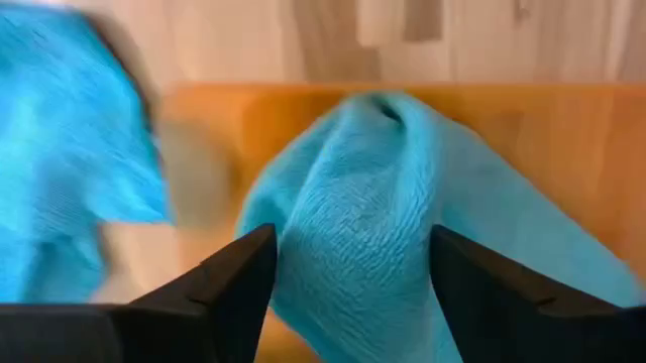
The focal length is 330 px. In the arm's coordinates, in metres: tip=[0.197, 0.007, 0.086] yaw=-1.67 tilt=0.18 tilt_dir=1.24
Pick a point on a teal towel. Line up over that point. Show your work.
Teal towel: pixel (363, 232)
Where the gripper would land: (355, 241)
Error right in the picture ≈ 0.004 m
Error up in the picture ≈ 0.004 m
Picture right, in the arm's axes = (cos(yaw), sin(yaw)) = (cos(-1.67), sin(-1.67)) = (-0.099, -0.995)
Picture up, in the arm's axes = (-sin(yaw), cos(yaw)) = (0.995, -0.099)
Move = error right × picture right + error up × picture up = 0.004 × (-0.099, -0.995) + 0.004 × (0.995, -0.099) = (0.004, -0.004) m
Target = tip + move = (0.197, 0.007) + (0.004, -0.004) = (0.201, 0.003) m
Distance to move = √(0.004² + (-0.004)²) = 0.006 m
Lined up already (within 0.02 m)? 0.006 < 0.02, so yes
